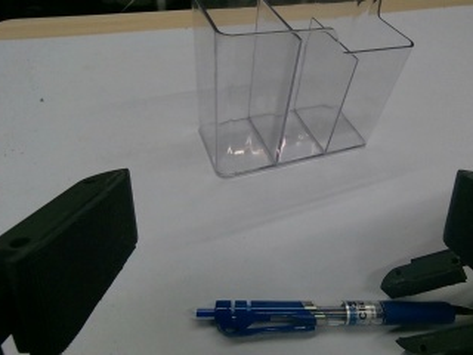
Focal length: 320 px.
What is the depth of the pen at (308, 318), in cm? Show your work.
Real span ≈ 13.6 cm
Edges: (197, 318), (456, 318)
Apparent span = 456 - 197 = 259 px
Distance from the camera = focal length × real span / apparent span = 320 × 13.6 / 259 = 16.8 cm
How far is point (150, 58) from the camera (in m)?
0.311
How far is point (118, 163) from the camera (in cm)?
22.0
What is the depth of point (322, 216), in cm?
21.2
